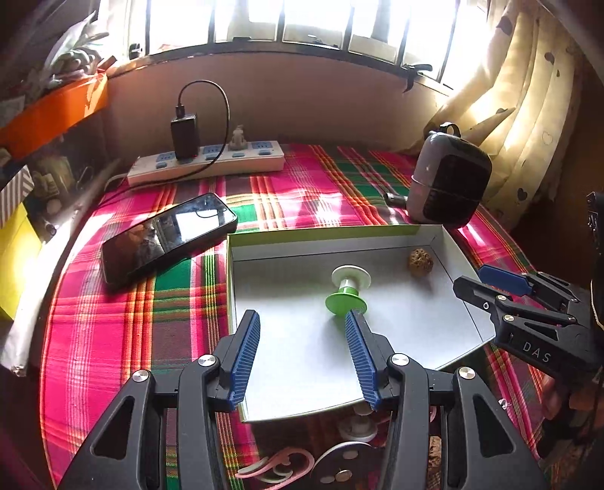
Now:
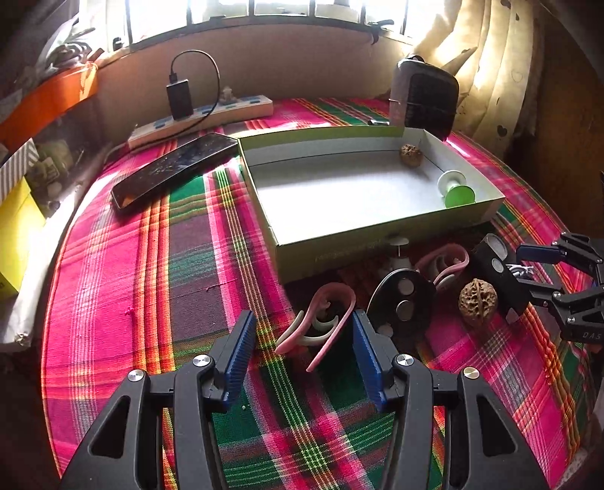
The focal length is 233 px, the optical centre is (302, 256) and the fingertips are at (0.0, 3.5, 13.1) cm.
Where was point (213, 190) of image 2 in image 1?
[199, 287]
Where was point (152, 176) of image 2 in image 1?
[140, 247]
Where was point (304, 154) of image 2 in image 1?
[301, 253]
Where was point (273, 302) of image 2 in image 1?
[240, 434]
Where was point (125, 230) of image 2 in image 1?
[112, 309]
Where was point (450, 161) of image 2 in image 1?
[459, 269]
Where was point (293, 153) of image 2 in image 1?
[289, 252]
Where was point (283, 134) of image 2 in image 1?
[280, 234]
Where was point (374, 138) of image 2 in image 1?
[384, 238]
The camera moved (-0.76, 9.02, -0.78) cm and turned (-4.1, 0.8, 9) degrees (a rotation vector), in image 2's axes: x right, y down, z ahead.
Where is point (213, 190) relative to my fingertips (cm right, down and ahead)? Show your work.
Match in image 1: (199, 287)
Lens distortion: too large to triangulate
Depth by eye ≈ 20.2 cm
Right of the camera ≈ -8.3 cm
Down from the camera ≈ -6.2 cm
Offset = (right, down, depth) - fingertips = (-8.3, -6.2, 20.2) - (0.0, 3.5, 13.1) = (-8.3, -9.7, 7.1) cm
Is that point where the fingertips would close? no
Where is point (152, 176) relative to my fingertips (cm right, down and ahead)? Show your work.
Match in image 1: (140, 247)
Lens distortion: too large to triangulate
Depth by eye ≈ 20.6 cm
Right of the camera ≈ -16.4 cm
Down from the camera ≈ -8.8 cm
Offset = (right, down, depth) - fingertips = (-16.4, -8.8, 20.6) - (0.0, 3.5, 13.1) = (-16.4, -12.3, 7.5) cm
Is that point where the fingertips would close? no
